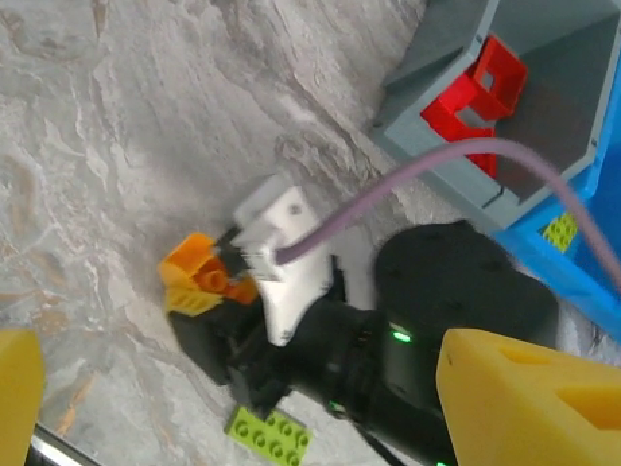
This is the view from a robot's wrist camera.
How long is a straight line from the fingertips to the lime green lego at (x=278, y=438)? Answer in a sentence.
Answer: From the end effector fingertips to the lime green lego at (x=278, y=438) it is 34.5 centimeters.
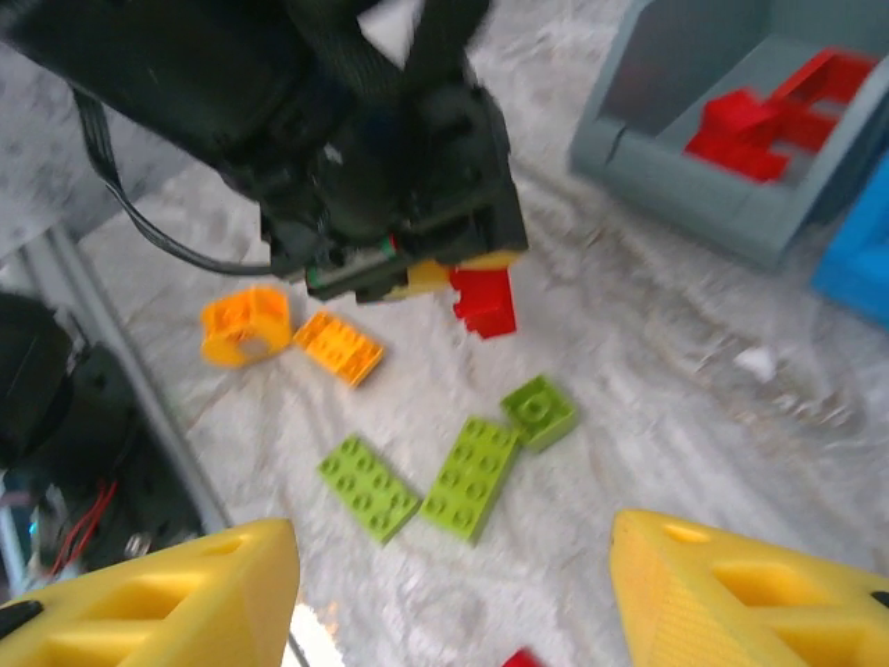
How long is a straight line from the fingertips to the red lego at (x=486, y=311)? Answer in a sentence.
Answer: From the end effector fingertips to the red lego at (x=486, y=311) it is 17.0 centimeters.
